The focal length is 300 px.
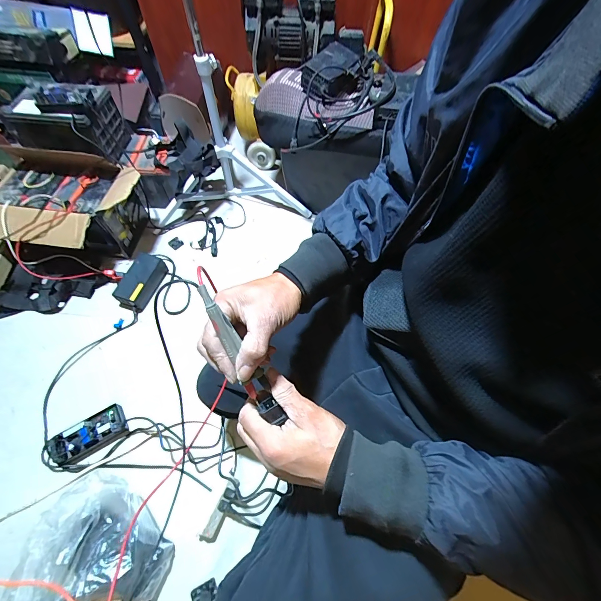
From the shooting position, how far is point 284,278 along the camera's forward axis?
33.1 centimetres

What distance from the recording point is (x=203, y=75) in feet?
2.505

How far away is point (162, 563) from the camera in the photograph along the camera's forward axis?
608 millimetres

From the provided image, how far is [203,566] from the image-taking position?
0.638m

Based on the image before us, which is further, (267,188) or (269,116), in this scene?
(267,188)

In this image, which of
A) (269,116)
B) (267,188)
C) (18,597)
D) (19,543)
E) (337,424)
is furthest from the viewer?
(267,188)

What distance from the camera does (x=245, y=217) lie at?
1.098 m

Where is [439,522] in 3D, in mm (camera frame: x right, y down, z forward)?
(114, 181, 243)

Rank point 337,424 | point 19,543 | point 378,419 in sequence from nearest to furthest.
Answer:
point 337,424 < point 378,419 < point 19,543

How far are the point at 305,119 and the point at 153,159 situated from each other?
1.639 feet

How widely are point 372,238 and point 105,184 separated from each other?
33.44 inches

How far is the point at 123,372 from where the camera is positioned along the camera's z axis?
84.6cm

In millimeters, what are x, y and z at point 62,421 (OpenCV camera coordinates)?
(-595, 303, 746)

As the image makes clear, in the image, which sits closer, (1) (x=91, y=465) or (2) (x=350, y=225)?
(2) (x=350, y=225)

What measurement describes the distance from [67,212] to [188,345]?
0.489m

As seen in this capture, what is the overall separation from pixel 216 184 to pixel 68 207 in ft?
1.740

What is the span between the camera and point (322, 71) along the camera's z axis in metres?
0.733

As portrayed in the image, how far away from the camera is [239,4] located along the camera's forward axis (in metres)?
1.020

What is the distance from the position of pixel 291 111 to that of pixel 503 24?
76.0 centimetres

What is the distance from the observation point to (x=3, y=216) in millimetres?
787

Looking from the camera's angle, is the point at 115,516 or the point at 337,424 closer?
the point at 337,424

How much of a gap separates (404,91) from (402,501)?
85.5cm

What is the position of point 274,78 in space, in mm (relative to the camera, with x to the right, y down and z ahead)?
(-72, -618, 832)
